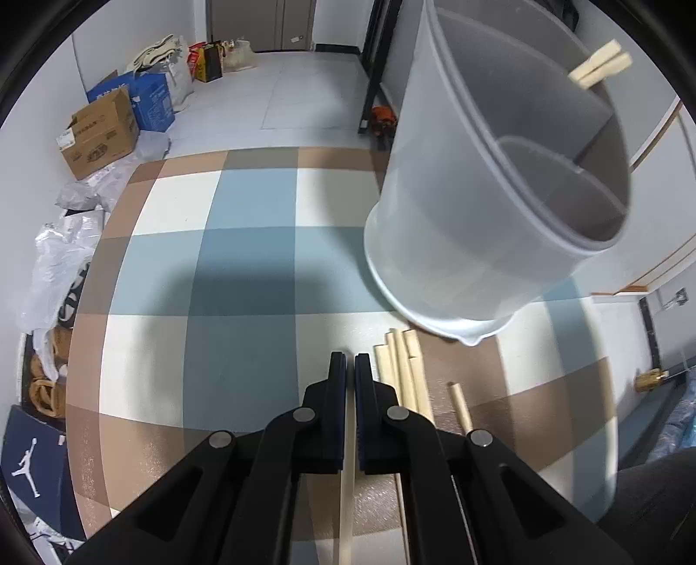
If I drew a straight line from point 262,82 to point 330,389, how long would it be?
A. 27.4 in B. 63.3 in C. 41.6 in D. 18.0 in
B.

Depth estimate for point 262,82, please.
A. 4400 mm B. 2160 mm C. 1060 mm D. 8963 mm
C.

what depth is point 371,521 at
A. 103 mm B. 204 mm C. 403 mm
A.

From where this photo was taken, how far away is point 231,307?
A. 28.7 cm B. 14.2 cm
B.

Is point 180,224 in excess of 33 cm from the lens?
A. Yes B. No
B.

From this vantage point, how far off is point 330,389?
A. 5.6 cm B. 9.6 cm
B.

